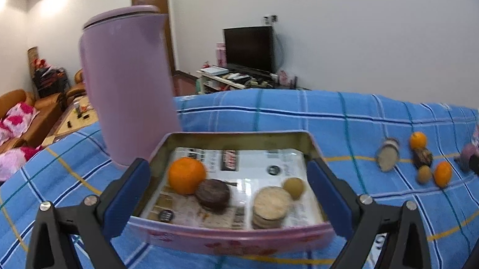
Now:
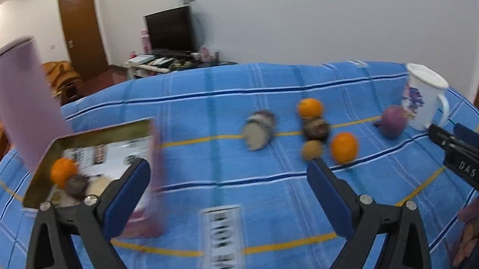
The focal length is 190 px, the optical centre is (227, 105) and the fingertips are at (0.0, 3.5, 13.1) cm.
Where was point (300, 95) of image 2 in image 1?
[410, 129]
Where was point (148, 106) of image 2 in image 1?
[286, 118]
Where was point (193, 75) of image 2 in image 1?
[324, 96]
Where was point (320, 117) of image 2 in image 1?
[426, 149]
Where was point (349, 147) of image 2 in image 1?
[447, 173]
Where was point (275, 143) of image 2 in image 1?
[398, 167]
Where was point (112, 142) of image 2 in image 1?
[245, 150]
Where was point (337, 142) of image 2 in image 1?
[439, 169]
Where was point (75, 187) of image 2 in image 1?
[215, 195]
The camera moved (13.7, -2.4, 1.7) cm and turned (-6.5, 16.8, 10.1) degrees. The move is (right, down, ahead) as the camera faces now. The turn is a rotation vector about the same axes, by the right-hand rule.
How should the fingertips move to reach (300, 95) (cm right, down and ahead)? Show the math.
Match in image 1: (410, 129)
Lens distortion: too large to triangulate
Estimated depth ≈ 29.6 cm
Right of the camera ≈ 12.0 cm
Down from the camera ≈ -1.7 cm
From the fingertips = (right, down, depth) - fingertips = (12.0, -1.7, 29.6) - (0.0, 3.5, 13.1) = (12.0, -5.2, 16.5) cm
If I closed now, would that point be between the fingertips? no
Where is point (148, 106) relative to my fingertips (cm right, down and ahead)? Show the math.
Match in image 1: (286, 118)
Lens distortion: too large to triangulate
Estimated depth ≈ 30.1 cm
Right of the camera ≈ -13.5 cm
Down from the camera ≈ 0.1 cm
From the fingertips = (right, down, depth) - fingertips = (-13.5, 0.1, 30.1) - (0.0, 3.5, 13.1) = (-13.5, -3.4, 17.0) cm
If I closed now, would that point be between the fingertips? no
